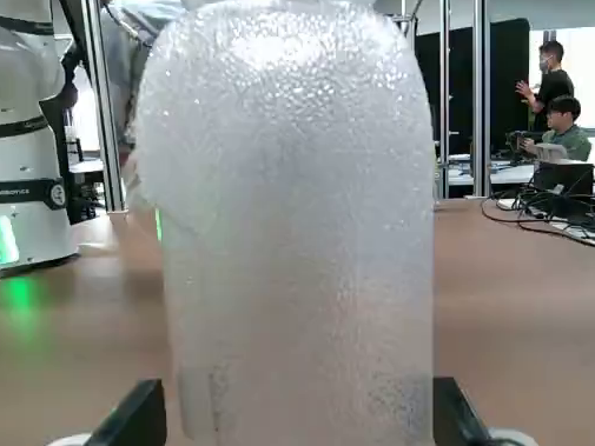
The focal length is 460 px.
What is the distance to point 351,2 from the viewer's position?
0.382ft

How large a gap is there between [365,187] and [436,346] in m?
0.35

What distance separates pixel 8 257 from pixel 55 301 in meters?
0.20

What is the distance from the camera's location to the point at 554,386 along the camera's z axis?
13.33 inches

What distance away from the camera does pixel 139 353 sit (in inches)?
17.70

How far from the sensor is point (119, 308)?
58.1 centimetres

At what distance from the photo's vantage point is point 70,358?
1.472 ft

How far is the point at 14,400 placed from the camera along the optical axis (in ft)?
1.25

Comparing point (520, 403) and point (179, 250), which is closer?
point (179, 250)

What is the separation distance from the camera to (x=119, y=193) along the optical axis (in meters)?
1.47

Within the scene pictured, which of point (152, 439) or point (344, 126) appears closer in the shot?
point (344, 126)

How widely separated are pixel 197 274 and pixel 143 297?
0.54 m

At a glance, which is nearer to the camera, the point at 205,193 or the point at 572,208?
the point at 205,193

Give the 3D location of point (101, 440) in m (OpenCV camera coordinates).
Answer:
(-0.046, 0.052, 0.111)

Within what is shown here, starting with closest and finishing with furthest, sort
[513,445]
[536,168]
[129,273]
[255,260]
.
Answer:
[513,445] < [255,260] < [129,273] < [536,168]

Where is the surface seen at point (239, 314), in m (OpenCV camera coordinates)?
(-0.015, 0.024, 0.120)

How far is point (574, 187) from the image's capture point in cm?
102.8

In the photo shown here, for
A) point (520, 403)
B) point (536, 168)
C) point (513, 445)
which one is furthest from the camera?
point (536, 168)

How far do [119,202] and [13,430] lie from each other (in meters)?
1.21

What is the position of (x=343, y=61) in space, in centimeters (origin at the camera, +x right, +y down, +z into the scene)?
(1.1, -4.0, 11.2)

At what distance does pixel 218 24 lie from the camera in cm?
11.4
